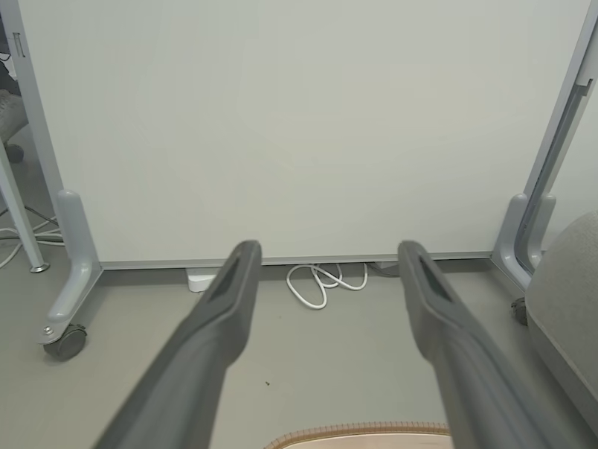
For this image, is the point at (84, 382) less than 1400 millimeters away from the camera?
Answer: Yes.
For this image, is the point at (126, 62) less than 1200 millimeters away from the camera?
Answer: Yes.
For this image, is the point at (135, 52) less than 400 millimeters away from the camera?
Answer: No.
For this image, is the point at (155, 103) less than 2000 millimeters away from the camera?
Answer: Yes.
For this image, is the point at (86, 146) less than 1000 millimeters away from the camera?
Answer: Yes.
For this image, is the point at (285, 67) less than 300 millimeters away from the camera?
Answer: No.
Compute the depth of the point at (230, 297) in camera coordinates.
Answer: 87 millimeters.
What distance is there between the point at (230, 297) and the point at (155, 103)?
Answer: 652 millimeters.
